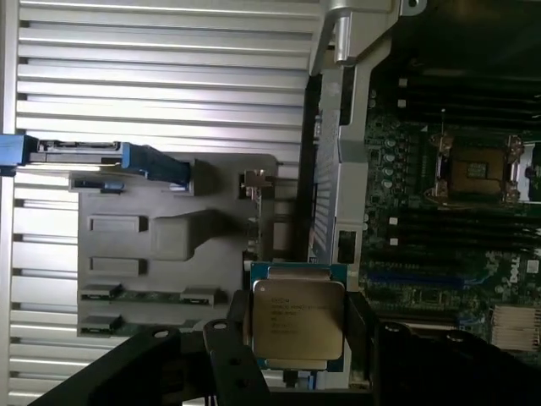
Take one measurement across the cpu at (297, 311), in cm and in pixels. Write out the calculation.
Actual size: about 4.6 cm
Edge pixels: (295, 369), (299, 263)
Size in pixels = sqrt((299 - 295)^2 + (369 - 263)^2) = 106 px
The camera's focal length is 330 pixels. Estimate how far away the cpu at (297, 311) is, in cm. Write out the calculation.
Distance = focal length * actual size / size in pixels = 330 * 4.6 / 106 = 14.3 cm
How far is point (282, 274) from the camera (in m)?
0.147
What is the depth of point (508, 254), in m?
0.342
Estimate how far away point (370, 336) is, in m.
0.113
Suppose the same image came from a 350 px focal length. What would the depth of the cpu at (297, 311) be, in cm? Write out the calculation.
Distance = focal length * actual size / size in pixels = 350 * 4.6 / 106 = 15.2 cm
